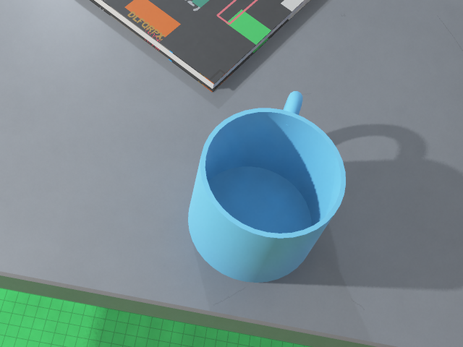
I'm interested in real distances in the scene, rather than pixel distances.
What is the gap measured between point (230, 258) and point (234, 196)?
0.207ft

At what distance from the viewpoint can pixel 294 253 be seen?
425 mm

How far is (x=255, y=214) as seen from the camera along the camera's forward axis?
480mm

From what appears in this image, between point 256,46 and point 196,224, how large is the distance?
0.179 m

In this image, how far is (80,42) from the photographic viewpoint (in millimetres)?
533

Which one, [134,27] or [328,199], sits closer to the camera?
[328,199]

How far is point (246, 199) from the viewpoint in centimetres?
48.5

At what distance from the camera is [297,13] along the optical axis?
582 mm

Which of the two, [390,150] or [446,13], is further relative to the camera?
[446,13]

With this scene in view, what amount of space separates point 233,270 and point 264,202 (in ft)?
0.201

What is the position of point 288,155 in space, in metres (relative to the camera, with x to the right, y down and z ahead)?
(0.039, -0.013, 0.474)

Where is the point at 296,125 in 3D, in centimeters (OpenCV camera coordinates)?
(4.2, -3.1, 44.3)

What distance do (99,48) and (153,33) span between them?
0.044 meters

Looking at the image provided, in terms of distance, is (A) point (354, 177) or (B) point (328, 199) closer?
(B) point (328, 199)

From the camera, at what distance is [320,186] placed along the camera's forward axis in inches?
18.15

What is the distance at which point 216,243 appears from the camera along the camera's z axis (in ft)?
1.410

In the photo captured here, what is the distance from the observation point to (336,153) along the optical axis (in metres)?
0.429

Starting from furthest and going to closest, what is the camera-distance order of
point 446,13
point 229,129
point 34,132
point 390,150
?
point 446,13 → point 390,150 → point 34,132 → point 229,129

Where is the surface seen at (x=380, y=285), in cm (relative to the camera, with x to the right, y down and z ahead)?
(10.2, 7.8, 47.3)

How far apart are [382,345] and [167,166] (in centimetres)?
19.2

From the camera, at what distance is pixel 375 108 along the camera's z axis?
0.546 metres

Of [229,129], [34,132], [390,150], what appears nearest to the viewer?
[229,129]

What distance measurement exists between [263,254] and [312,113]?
0.518ft
